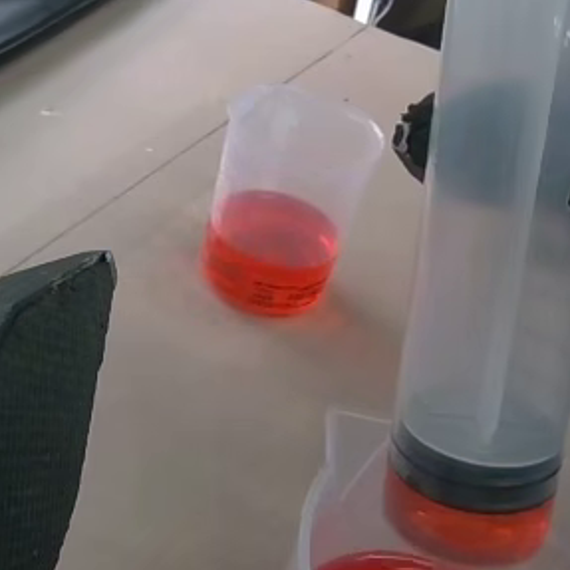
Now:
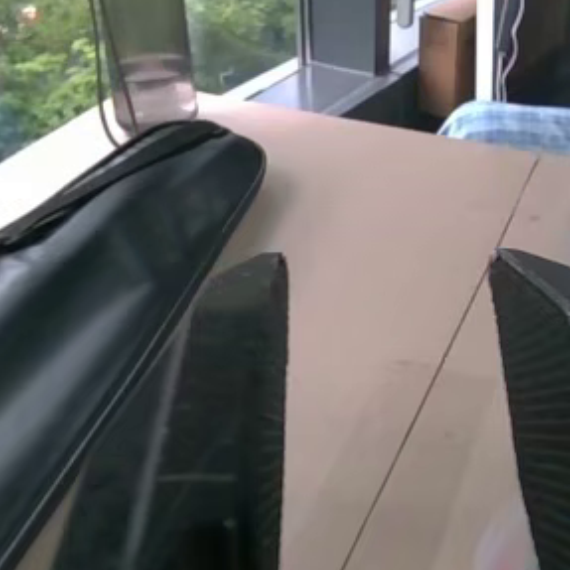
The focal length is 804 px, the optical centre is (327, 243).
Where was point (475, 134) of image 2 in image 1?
hidden
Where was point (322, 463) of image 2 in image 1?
[143, 128]
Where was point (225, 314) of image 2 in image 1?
on the gripper
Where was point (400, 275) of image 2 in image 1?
[234, 57]
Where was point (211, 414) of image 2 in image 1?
on the gripper
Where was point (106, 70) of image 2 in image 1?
out of view
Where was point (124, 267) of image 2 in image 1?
out of view
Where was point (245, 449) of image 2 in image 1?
on the gripper
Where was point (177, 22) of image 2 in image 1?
out of view
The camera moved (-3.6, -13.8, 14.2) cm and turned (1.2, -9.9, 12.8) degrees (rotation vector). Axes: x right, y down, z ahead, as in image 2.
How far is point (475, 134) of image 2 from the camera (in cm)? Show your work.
In image 1: hidden, so can't triangulate
Depth by eye ≈ 91.3 cm
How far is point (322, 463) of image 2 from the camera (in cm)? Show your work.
In image 1: (143, 128)
Lens distortion: small
Without the rotation = (143, 128) rotated by (-1.2, 9.9, -12.8) degrees = (266, 175)
Disparity in y = 175 - 463 = -288 px
Pixels from centre = 175 - 243 = -68 px
Depth = (focal length * move down - pixels from centre * move ahead) / disparity = (804 * (-13.8) - (-68) * 14.2) / (-288) = (-11095.2 - (-965.6)) / (-288) = -10129.6 / (-288) = 35.2 cm
